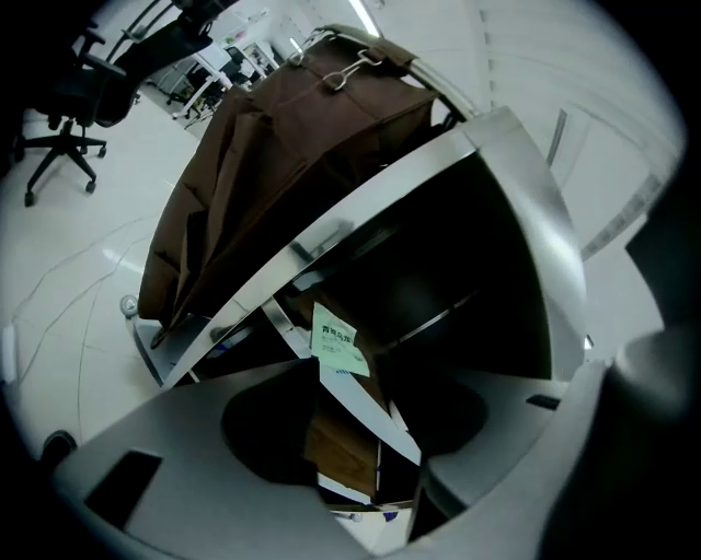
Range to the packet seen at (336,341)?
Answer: 8.1 inches
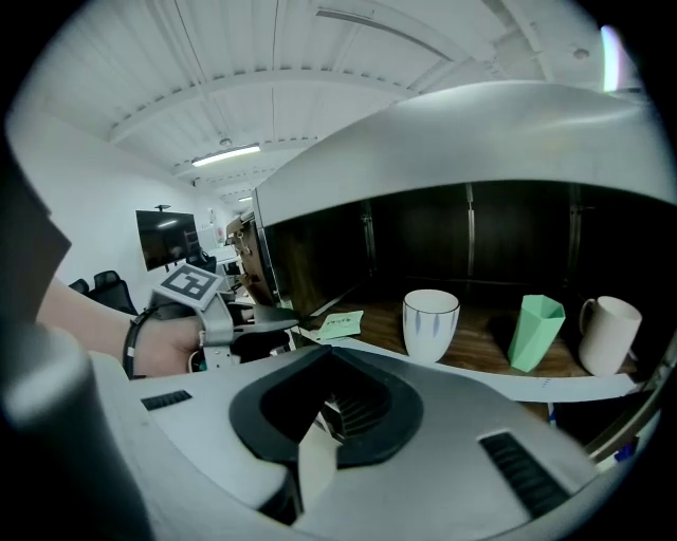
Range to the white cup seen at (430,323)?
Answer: 6.8 inches
